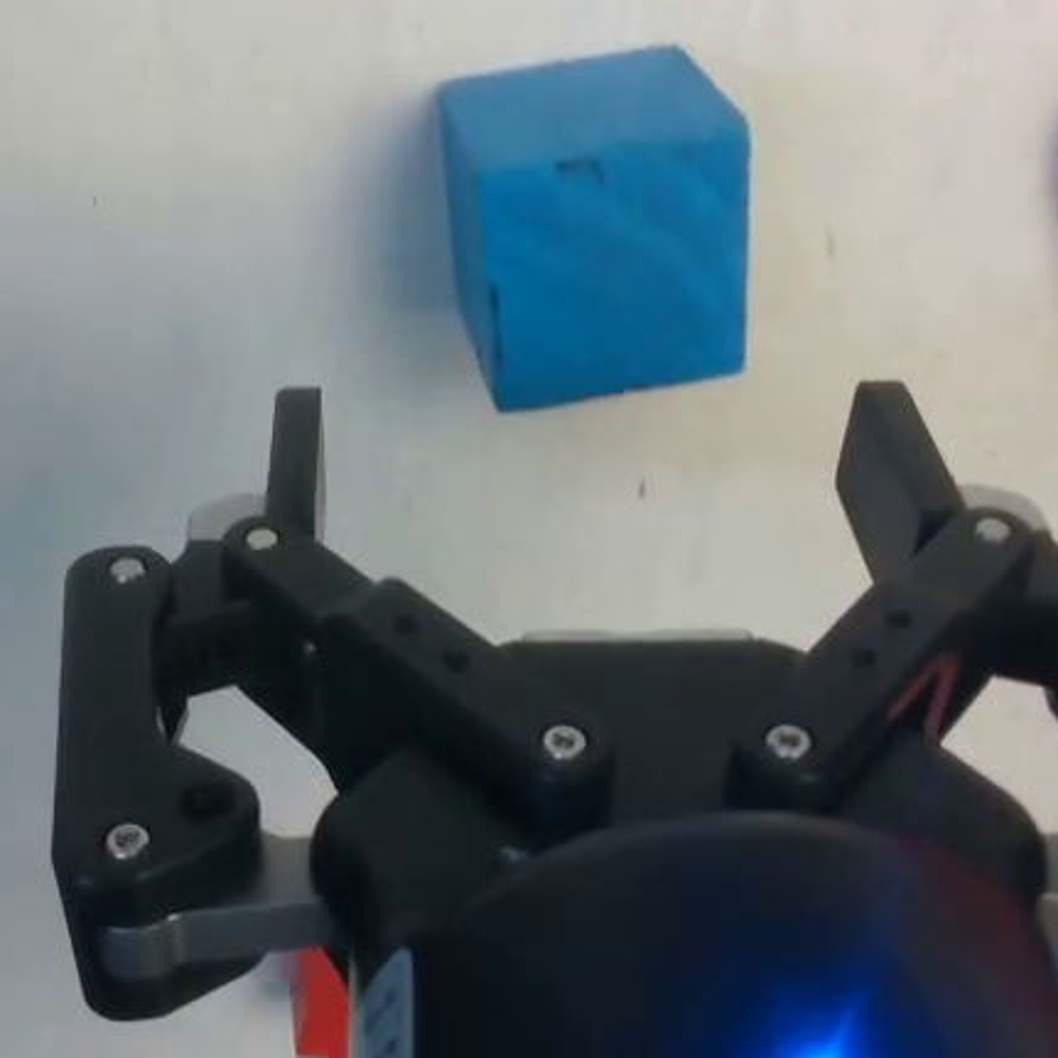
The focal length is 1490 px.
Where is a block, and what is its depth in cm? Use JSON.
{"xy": [595, 224], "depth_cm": 27.0}
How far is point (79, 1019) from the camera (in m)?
0.46
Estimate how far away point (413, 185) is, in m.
0.32
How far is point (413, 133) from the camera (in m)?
0.31
